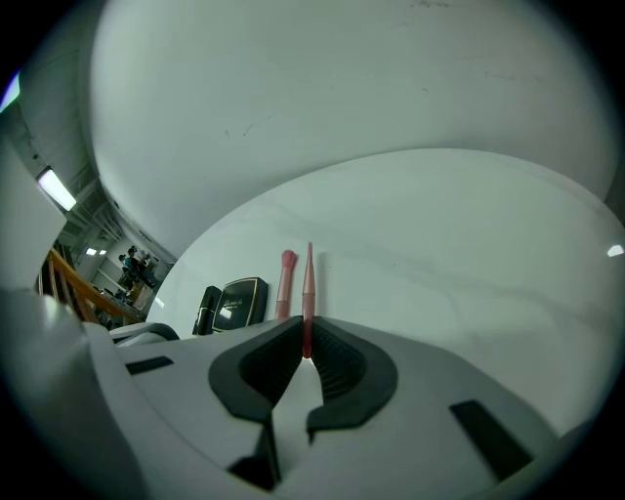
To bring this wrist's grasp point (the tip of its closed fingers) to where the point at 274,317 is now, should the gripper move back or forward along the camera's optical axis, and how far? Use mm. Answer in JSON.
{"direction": "forward", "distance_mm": 33}

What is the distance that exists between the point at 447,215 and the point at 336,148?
11.58 inches

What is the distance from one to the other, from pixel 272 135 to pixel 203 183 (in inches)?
16.06

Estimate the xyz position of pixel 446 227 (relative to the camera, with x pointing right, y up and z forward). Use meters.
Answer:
(0.144, 0.020, 0.124)

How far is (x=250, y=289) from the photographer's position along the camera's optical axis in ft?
0.51

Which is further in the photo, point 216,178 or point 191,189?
point 191,189

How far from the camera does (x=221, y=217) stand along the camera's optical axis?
681mm

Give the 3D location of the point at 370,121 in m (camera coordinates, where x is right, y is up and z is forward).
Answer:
(0.129, 0.270, 0.251)

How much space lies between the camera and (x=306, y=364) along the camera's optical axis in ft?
0.35

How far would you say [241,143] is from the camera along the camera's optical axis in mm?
362

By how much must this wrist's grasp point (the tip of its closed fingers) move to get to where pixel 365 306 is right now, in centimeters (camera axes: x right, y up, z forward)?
(5.3, 0.3, 0.9)

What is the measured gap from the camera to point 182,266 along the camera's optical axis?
36.3 centimetres

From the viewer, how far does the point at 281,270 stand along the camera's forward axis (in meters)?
0.17

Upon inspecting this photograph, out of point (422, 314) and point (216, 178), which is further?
point (216, 178)

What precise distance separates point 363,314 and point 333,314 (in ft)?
0.09

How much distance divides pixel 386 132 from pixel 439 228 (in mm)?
267

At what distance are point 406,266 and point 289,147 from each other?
1.279 feet

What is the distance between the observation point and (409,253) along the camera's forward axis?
0.13m

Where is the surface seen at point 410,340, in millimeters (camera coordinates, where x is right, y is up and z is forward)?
(74, -70, 86)

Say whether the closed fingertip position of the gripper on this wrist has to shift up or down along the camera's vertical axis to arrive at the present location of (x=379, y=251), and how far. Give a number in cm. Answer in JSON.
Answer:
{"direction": "up", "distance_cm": 4.8}

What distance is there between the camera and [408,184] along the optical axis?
7.51 inches

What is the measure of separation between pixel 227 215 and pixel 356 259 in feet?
1.52

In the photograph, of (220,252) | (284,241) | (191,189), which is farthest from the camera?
(191,189)

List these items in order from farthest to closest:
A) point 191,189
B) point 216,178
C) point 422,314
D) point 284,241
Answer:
point 191,189 > point 216,178 > point 284,241 > point 422,314

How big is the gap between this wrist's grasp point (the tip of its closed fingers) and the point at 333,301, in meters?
0.04

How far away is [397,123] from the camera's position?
0.23 meters
